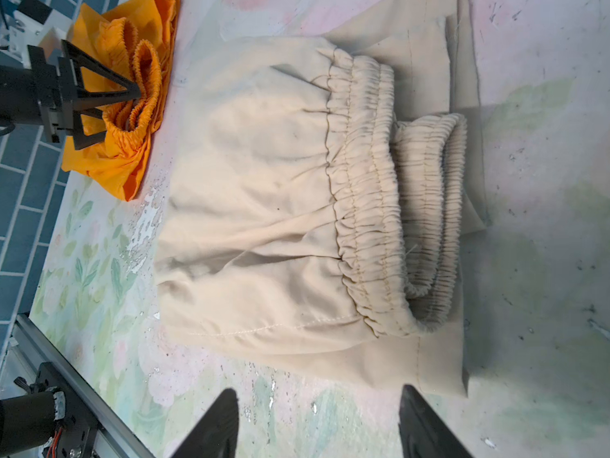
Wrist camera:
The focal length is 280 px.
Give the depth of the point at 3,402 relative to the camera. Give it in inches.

13.7 in.

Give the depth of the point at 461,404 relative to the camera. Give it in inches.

6.0 in.

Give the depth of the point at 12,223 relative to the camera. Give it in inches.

21.9 in.

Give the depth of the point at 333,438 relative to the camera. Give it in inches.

7.4 in.

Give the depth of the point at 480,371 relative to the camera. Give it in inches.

5.9 in.

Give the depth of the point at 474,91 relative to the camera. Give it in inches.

7.3 in.

